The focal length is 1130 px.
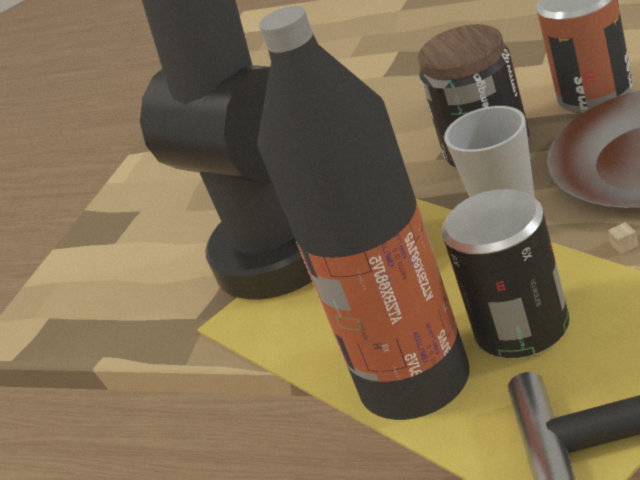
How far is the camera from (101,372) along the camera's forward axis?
1.014 metres

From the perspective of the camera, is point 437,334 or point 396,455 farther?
point 396,455

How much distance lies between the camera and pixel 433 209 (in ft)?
3.427

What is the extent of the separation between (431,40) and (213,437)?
37.96 inches

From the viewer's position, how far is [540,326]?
0.830m

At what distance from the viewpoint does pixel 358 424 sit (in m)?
1.755

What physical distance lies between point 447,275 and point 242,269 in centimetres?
18.1

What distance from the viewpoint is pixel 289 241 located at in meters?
1.012

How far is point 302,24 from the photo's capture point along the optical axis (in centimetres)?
69.4

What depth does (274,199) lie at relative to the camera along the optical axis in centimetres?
98.9

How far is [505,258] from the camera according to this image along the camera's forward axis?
0.791 metres

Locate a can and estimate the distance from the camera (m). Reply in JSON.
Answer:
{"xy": [507, 273], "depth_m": 0.799}

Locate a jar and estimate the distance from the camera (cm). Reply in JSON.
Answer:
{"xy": [466, 76], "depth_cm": 101.6}

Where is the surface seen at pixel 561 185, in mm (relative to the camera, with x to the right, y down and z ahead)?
(210, -47, 984)

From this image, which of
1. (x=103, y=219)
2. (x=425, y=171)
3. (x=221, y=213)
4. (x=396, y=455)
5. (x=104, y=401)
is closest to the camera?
(x=221, y=213)

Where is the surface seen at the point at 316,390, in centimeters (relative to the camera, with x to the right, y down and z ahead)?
(-0.3, 11.9, 89.4)

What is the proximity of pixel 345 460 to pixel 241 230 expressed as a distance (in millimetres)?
785

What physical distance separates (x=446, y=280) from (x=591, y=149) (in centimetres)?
20.0

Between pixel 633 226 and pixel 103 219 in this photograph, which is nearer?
pixel 633 226
